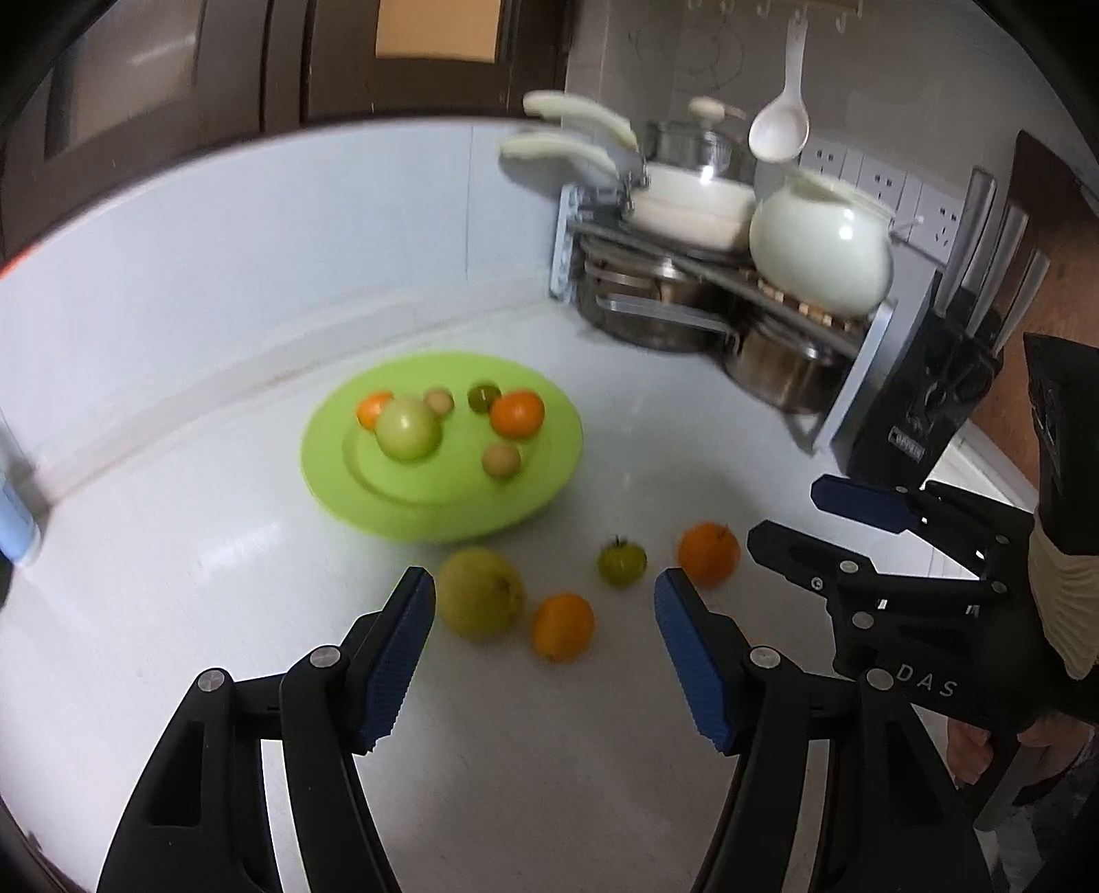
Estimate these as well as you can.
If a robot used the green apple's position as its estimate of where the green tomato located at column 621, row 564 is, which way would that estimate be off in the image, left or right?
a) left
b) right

a)

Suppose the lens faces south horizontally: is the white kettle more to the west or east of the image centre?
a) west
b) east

a)

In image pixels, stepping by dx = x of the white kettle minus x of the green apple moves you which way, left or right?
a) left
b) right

b)

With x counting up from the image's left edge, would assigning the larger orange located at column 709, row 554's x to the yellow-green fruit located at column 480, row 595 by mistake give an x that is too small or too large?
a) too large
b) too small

a)

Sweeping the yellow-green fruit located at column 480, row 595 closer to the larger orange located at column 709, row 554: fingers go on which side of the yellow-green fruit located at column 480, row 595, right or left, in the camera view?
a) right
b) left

b)

